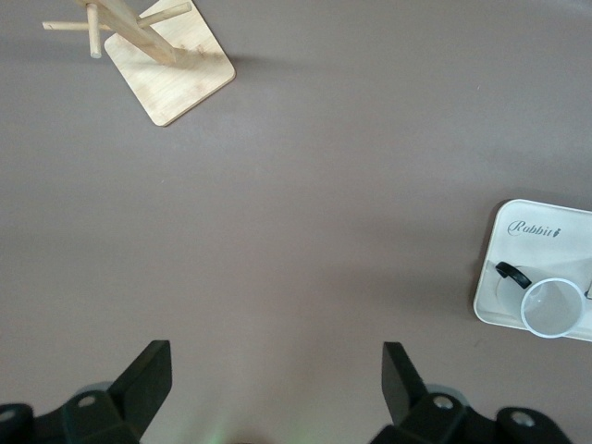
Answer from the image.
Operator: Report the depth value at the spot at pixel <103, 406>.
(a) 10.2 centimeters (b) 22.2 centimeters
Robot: (a) 10.2 centimeters
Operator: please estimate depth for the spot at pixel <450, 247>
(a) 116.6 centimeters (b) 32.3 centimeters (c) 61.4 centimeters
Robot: (c) 61.4 centimeters
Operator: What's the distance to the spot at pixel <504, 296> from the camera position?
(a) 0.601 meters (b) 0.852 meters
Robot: (a) 0.601 meters
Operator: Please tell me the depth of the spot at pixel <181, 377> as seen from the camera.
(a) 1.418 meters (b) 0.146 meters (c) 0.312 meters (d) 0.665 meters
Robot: (d) 0.665 meters
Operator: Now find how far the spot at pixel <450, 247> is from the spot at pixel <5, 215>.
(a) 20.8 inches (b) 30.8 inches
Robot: (b) 30.8 inches
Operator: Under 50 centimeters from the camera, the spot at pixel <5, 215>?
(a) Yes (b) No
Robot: (b) No
